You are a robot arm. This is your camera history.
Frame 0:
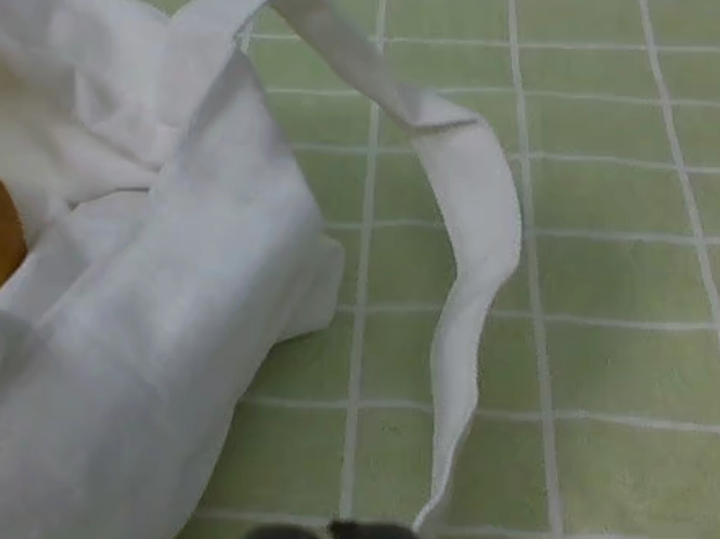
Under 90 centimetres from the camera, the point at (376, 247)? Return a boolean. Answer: True
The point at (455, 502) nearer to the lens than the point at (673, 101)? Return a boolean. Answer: True
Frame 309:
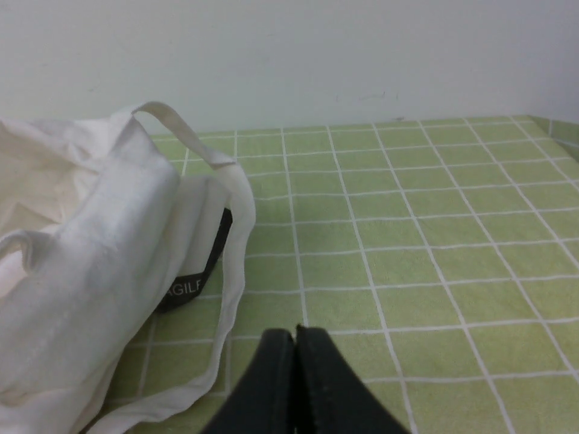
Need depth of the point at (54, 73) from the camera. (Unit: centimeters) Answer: About 55.1 centimetres
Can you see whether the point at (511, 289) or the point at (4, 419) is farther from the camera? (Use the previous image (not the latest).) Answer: The point at (511, 289)
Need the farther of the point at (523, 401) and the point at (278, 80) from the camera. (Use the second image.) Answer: The point at (278, 80)
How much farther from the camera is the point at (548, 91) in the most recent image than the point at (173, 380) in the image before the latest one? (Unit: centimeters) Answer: 34.6 centimetres
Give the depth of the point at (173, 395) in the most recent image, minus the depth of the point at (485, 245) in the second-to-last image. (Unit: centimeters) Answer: -7.6 centimetres
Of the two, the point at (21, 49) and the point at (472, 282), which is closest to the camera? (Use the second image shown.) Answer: The point at (472, 282)
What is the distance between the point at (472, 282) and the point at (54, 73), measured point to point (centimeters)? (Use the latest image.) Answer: About 44.5 centimetres
